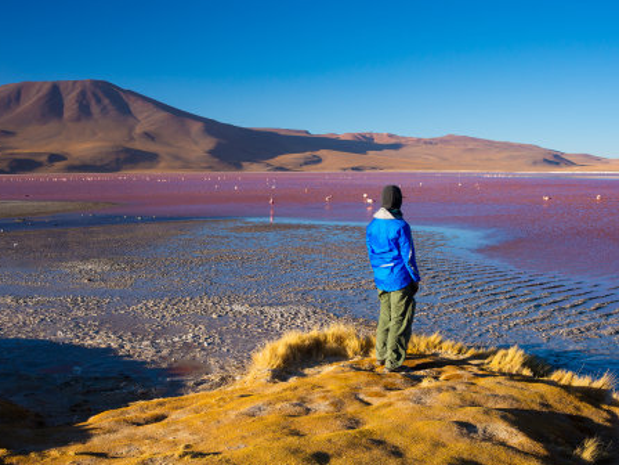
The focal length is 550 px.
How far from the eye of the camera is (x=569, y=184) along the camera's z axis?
58450mm

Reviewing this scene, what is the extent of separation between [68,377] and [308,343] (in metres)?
3.07

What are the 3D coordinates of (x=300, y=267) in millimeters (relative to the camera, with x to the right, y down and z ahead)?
(-224, 903, 13925)

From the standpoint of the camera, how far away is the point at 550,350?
784 cm

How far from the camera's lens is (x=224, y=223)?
23.9 meters

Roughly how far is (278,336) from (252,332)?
0.48m

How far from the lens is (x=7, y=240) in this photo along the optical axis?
18.8 metres

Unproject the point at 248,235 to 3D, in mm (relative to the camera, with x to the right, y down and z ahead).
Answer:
(-2213, 132, 19806)

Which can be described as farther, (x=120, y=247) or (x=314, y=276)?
(x=120, y=247)

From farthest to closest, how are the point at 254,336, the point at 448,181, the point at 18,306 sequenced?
the point at 448,181 > the point at 18,306 > the point at 254,336

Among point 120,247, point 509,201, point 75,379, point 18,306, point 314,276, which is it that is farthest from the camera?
point 509,201

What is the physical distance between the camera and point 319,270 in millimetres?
13566

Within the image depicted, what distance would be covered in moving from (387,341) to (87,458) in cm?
328

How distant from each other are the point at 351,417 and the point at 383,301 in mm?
1851

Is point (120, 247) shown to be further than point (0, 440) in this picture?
Yes

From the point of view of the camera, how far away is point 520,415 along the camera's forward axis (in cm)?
423

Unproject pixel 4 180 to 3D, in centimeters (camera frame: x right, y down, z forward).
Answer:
(-3930, -665, 7186)

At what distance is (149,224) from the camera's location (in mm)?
23289

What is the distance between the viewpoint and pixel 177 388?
21.9 ft

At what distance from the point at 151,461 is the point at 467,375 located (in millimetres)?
3424

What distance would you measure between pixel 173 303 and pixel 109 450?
21.0 ft

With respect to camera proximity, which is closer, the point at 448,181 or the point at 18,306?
the point at 18,306

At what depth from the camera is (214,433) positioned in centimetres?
422
